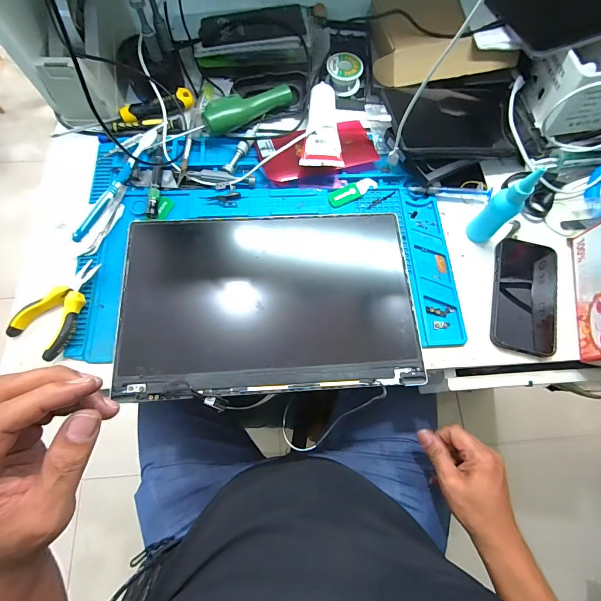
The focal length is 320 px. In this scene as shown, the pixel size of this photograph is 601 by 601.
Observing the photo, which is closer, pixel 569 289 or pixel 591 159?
pixel 569 289

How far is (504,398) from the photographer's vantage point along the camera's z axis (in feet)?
3.60

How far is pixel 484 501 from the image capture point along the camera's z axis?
1.181 feet

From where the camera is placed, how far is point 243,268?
1.08 metres

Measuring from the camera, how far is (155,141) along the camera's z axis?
1.483 ft

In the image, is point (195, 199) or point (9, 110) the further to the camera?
point (9, 110)

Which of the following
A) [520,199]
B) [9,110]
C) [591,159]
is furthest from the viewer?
[9,110]

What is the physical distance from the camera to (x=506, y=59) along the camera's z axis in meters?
0.47

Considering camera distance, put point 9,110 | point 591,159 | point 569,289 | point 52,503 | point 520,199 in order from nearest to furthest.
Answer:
1. point 52,503
2. point 520,199
3. point 569,289
4. point 591,159
5. point 9,110

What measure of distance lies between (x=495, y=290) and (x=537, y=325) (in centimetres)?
11.8

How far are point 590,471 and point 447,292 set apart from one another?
43.85 inches

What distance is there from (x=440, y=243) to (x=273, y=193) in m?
0.24

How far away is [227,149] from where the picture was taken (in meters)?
0.48

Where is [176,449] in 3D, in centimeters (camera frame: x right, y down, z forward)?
(-19.8, 23.9, 51.4)

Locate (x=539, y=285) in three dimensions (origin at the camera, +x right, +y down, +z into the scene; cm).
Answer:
(36.4, -2.3, 48.8)

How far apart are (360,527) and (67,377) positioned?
26.5 centimetres

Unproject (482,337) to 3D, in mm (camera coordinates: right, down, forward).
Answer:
(224, 46, 395)

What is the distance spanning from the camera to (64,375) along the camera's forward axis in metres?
0.22

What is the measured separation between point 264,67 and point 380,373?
0.50 meters

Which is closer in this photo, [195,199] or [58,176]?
[195,199]

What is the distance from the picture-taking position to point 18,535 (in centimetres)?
19.6

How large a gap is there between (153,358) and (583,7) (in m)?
1.35

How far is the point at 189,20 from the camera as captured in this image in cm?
49.3
